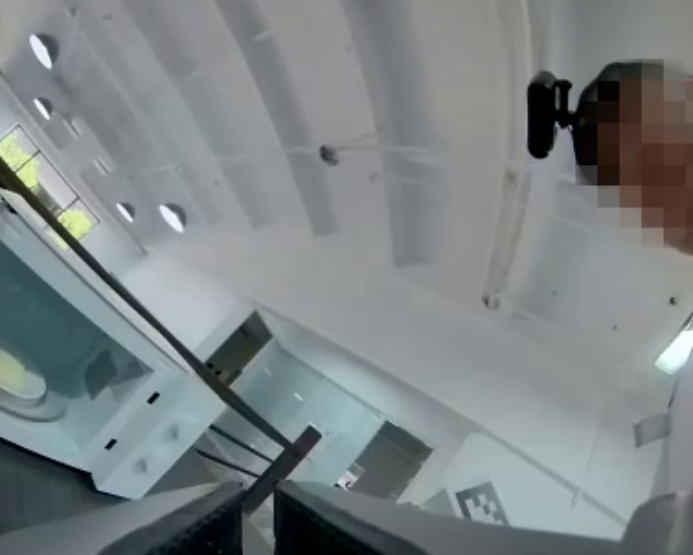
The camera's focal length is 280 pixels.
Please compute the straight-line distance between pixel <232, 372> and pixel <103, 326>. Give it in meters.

Approx. 3.321 m.

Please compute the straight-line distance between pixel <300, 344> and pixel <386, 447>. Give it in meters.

Approx. 2.346 m.

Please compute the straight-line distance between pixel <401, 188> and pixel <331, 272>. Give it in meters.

Approx. 1.530 m.

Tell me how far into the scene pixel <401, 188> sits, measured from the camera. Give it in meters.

Approx. 3.208 m.

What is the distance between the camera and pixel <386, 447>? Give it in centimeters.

Approx. 401.8 cm.

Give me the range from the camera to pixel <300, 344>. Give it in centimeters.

Approx. 497.9 cm.

